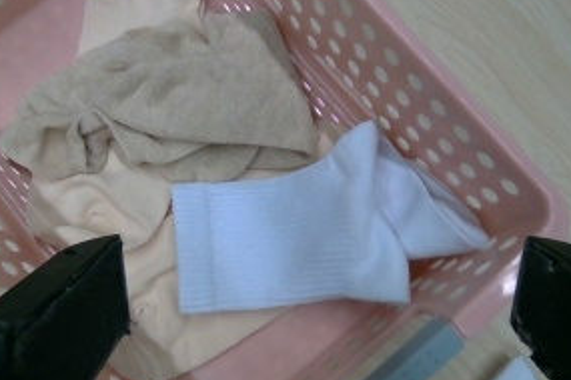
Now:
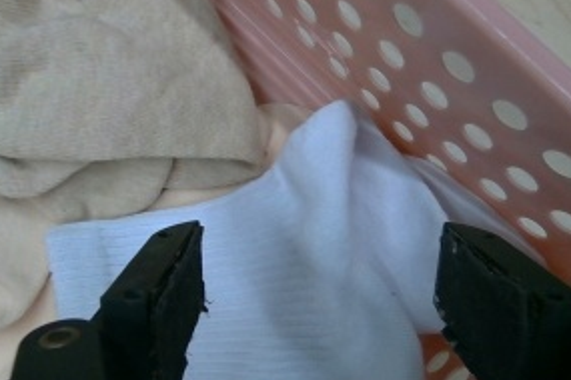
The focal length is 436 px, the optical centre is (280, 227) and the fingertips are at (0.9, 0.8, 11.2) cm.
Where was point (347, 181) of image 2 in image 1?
[373, 167]
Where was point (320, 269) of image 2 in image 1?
[353, 217]
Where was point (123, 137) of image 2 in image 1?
[235, 130]
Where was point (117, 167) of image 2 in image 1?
[218, 150]
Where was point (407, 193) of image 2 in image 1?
[405, 177]
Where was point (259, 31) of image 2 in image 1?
[316, 75]
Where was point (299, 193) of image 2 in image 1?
[344, 172]
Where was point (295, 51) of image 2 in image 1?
[339, 90]
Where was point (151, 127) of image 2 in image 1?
[252, 125]
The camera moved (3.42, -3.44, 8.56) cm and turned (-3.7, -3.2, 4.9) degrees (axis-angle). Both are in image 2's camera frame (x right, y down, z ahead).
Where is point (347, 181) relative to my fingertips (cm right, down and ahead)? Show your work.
Match in image 1: (373, 167)
Lens distortion: small
Corrected for the turn = (373, 167) rotated by (3.7, 3.2, -4.9) degrees = (393, 128)
Shift in y = 128 - 181 = -53 px
Pixels from centre = 128 - 227 = -99 px
Depth = (focal length · move down - pixels from centre · move ahead) / shift = (436 · (-3.44) - (-99) · 8.56) / (-53) = (-1499.84 - (-847.44)) / (-53) = -652.4 / (-53) = 12.3 cm
Right of the camera = (x - centre x) · depth / focal length = (347 - 280) · 12.3 / 436 = 1.9 cm
Down from the camera = (y - centre y) · depth / focal length = (181 - 227) · 12.3 / 436 = -1.3 cm
From the fingertips = (right, down, depth) - fingertips = (1.9, -1.3, 12.3) - (0.9, 0.8, 11.2) = (1.0, -2.1, 1.1) cm
Is that point where the fingertips would close? no
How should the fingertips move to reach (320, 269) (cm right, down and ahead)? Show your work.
Match in image 1: (353, 217)
Lens distortion: small
Corrected for the turn = (353, 217) rotated by (3.7, 3.2, -4.9) degrees = (376, 181)
Shift in y = 181 - 269 = -88 px
Pixels from centre = 181 - 227 = -46 px
Depth = (focal length · move down - pixels from centre · move ahead) / shift = (436 · (-3.44) - (-46) · 8.56) / (-88) = (-1499.84 - (-393.76)) / (-88) = -1106.08 / (-88) = 12.6 cm
Right of the camera = (x - centre x) · depth / focal length = (320 - 280) · 12.6 / 436 = 1.2 cm
Down from the camera = (y - centre y) · depth / focal length = (269 - 227) · 12.6 / 436 = 1.2 cm
From the fingertips = (right, down, depth) - fingertips = (1.2, 1.2, 12.6) - (0.9, 0.8, 11.2) = (0.3, 0.4, 1.4) cm
Is that point where the fingertips would close? maybe
